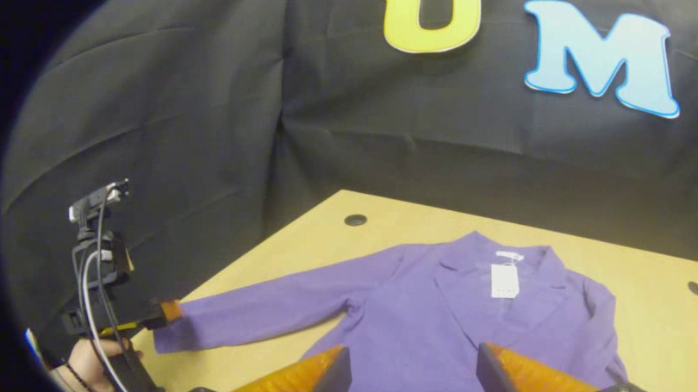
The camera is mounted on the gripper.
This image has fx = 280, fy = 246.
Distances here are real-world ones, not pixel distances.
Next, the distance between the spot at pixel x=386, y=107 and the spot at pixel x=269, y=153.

48 cm

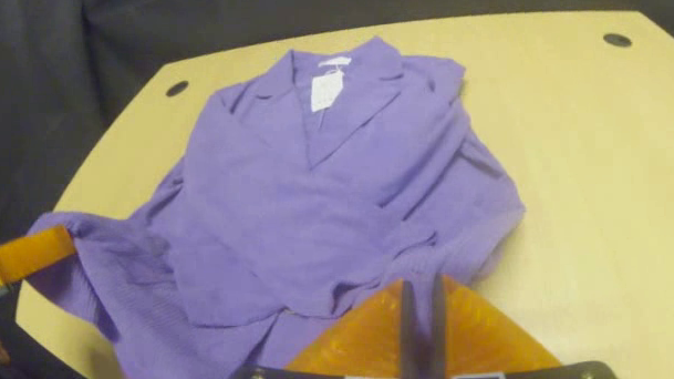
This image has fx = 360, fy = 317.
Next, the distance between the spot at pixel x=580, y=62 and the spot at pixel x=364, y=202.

40 cm

